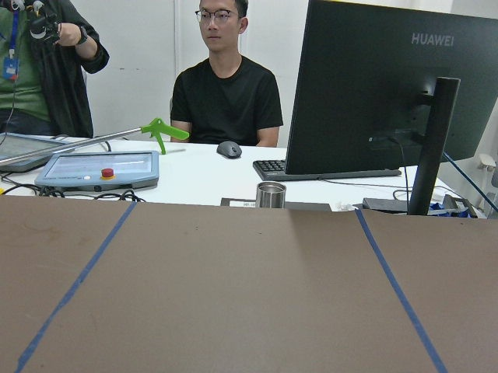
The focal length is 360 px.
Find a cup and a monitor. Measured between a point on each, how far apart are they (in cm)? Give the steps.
Cup: pixel (270, 192), depth ≈ 70.6 cm
Monitor: pixel (374, 60), depth ≈ 65.3 cm
Difference in the image plane ≈ 30.5 cm
Depth difference = 70.6 − 65.3 = 5.3 cm
Distance = √(difference in the image plane² + depth difference²) = √(30.5² + 5.3²) = 31.0 cm
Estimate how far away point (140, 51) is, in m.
2.363
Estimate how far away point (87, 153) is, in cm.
106.7
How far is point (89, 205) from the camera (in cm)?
62.0
